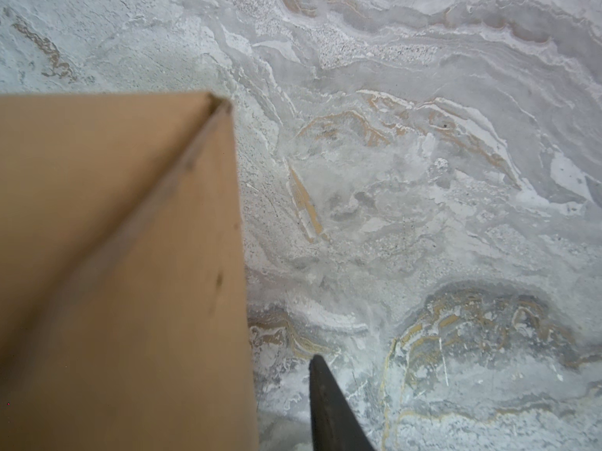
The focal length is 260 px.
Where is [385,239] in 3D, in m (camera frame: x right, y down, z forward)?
(0.056, 0.009, 0.183)

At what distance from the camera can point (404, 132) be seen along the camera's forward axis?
196mm

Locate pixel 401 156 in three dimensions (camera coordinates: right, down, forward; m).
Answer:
(0.070, -0.046, 0.193)

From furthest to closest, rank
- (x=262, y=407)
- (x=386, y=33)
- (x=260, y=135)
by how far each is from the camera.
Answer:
1. (x=386, y=33)
2. (x=260, y=135)
3. (x=262, y=407)

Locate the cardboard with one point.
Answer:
(82,276)

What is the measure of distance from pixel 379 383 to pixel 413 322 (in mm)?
42

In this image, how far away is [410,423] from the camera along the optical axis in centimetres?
16.7

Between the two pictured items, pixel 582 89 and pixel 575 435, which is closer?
pixel 575 435

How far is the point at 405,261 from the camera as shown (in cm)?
18.2

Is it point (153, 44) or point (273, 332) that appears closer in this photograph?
point (273, 332)

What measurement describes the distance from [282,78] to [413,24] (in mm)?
111

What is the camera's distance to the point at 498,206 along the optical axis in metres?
0.193

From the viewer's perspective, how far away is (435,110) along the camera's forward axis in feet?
0.659

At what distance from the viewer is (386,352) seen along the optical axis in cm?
17.2

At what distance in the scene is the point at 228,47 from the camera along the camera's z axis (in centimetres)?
19.6

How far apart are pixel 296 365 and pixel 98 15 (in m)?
0.288

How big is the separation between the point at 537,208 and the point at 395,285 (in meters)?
0.113

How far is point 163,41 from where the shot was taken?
0.633ft
